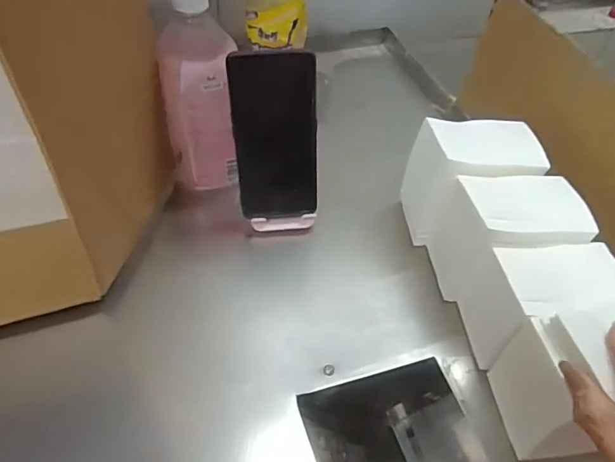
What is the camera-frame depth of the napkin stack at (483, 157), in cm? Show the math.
Edge pixels: (404, 170), (548, 170)
Actual size across the line of sight ≈ 14.3 cm
Size in the image = 548 - 404 = 144 px
Focal length ≈ 470 px
Distance from the camera = focal length × actual size / size in the image = 470 × 14.3 / 144 = 46.7 cm
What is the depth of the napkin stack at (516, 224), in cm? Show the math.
Edge pixels: (431, 260), (580, 195)
Actual size across the line of sight ≈ 14.9 cm
Size in the image = √((580 - 431)² + (260 - 195)²) = 163 px
Distance from the camera = focal length × actual size / size in the image = 470 × 14.9 / 163 = 43.0 cm
